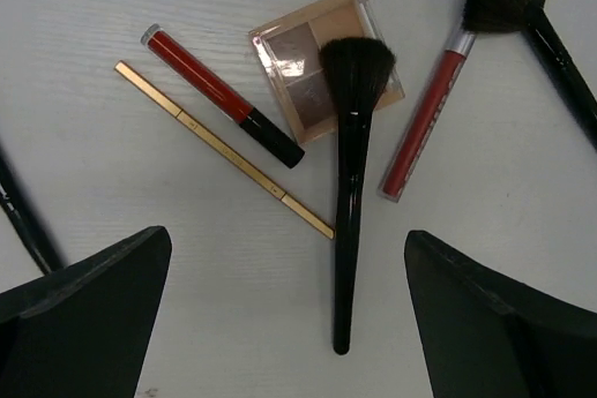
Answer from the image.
<question>Which word wrongly describes where the powder brush at (343, 237) is relative to the fan brush at (568, 88), right or left?</question>
<answer>right</answer>
<question>Is it wrong to say the fan brush at (568, 88) isn't to the left of the black-capped tube at (222, 96)?</question>
<answer>no</answer>
<question>Should the gripper head left in the camera's view if it wants to get sideways closer to the slanted tube at (424, 127)?</question>
<answer>no</answer>
<question>Dragging the slanted tube at (424, 127) to the left in the image: toward the centre or away from the centre?</question>
<answer>toward the centre</answer>
